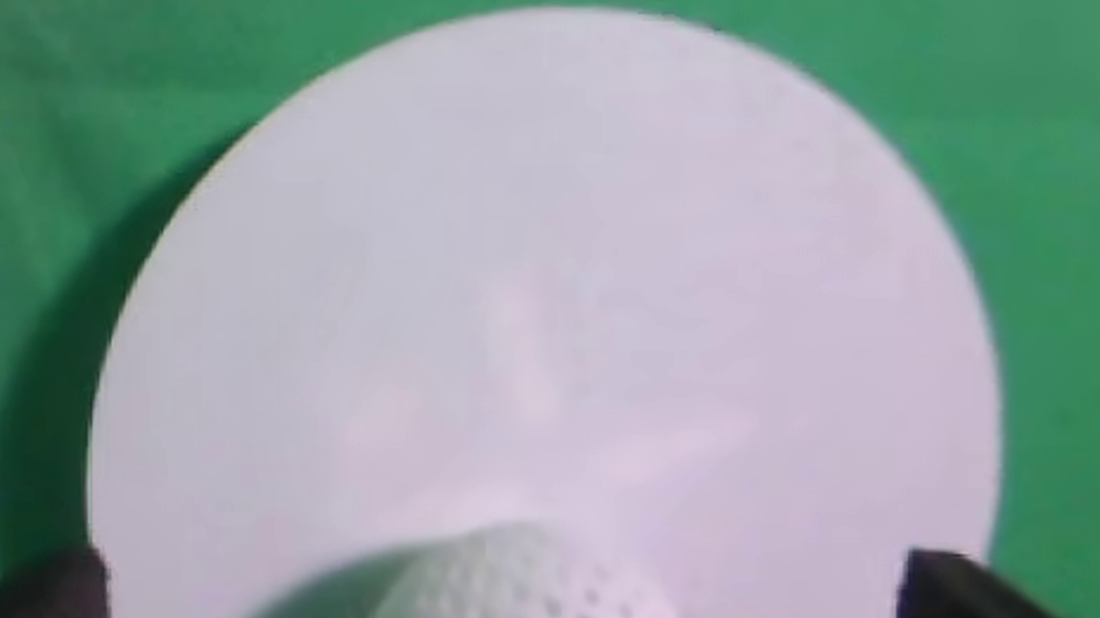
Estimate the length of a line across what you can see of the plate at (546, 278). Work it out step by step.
True size ≈ 12.1 cm
Edges: (94, 417), (997, 488)
Size in pixels = √((997 - 94)² + (488 - 417)²) = 906 px
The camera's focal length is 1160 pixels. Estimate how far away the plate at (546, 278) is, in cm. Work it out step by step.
Distance from the camera = focal length × true size / size in pixels = 1160 × 12.1 / 906 = 15.5 cm
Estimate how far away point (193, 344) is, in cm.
15.4
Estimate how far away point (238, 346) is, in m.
0.154
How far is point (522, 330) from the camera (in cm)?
15.4
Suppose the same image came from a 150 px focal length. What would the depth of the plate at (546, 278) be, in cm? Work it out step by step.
Distance from the camera = focal length × true size / size in pixels = 150 × 12.1 / 906 = 2.0 cm
